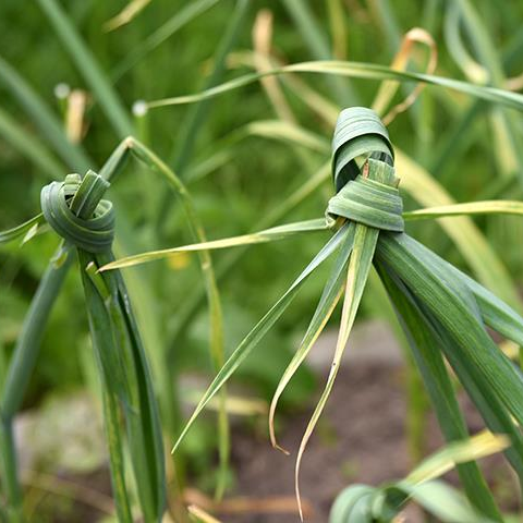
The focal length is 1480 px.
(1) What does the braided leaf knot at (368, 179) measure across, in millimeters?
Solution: about 38 millimeters
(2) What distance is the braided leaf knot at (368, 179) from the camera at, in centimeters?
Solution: about 90.3 centimeters
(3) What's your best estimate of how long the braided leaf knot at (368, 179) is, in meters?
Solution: about 0.075 meters
